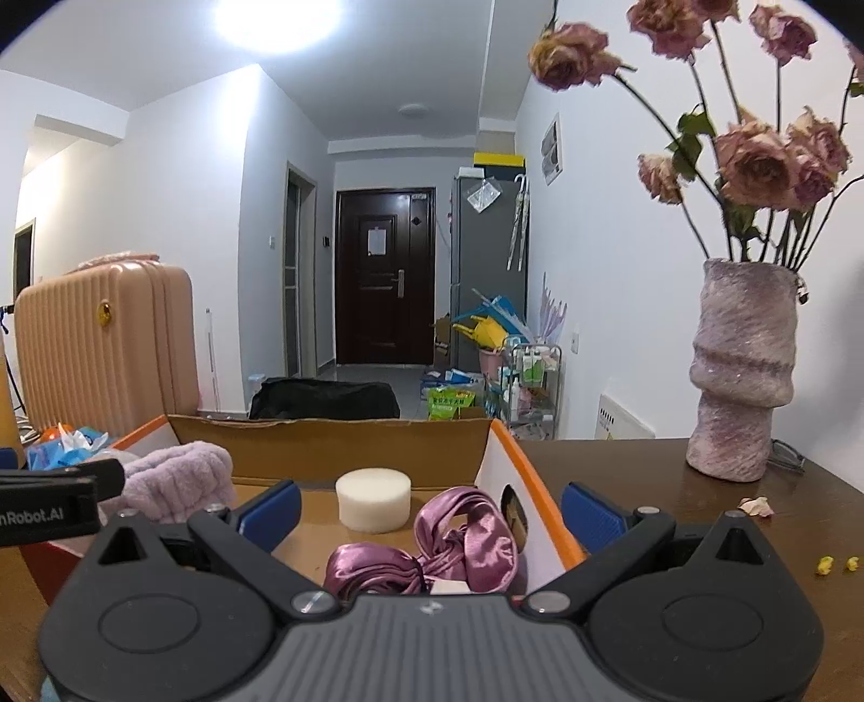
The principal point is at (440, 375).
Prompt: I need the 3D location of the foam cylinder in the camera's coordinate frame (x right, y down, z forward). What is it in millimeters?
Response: -46, 82, 290

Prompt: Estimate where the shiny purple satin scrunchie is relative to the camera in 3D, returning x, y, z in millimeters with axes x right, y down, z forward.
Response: 0, 85, 209

